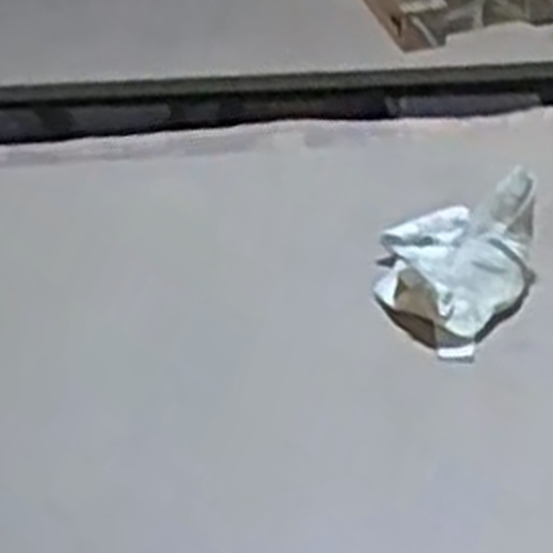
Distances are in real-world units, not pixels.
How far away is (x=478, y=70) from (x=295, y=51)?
0.624ft

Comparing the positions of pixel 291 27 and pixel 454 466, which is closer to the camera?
pixel 454 466

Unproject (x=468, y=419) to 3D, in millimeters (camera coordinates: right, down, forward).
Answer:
(115, 86, 820)

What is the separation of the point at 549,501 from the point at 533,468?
0.03 m

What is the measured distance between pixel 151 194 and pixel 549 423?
0.38m

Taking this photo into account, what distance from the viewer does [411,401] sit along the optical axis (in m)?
0.84

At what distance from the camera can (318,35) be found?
1481 mm

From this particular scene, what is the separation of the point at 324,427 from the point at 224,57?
62.5 centimetres

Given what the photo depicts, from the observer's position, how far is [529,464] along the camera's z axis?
78.8 centimetres

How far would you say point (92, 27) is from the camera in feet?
4.22

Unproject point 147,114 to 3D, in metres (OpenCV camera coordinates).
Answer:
(-0.126, -0.158, 1.337)

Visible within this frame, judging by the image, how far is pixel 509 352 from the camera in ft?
2.82

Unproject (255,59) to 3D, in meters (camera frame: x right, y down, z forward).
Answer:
(-0.022, -0.221, 1.404)

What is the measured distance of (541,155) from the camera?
3.438 feet

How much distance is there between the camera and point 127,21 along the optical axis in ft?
4.34

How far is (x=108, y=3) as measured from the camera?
132.7cm

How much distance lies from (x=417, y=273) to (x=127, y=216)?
0.25 m

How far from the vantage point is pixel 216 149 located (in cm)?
110.1

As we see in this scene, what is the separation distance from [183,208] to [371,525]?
353mm
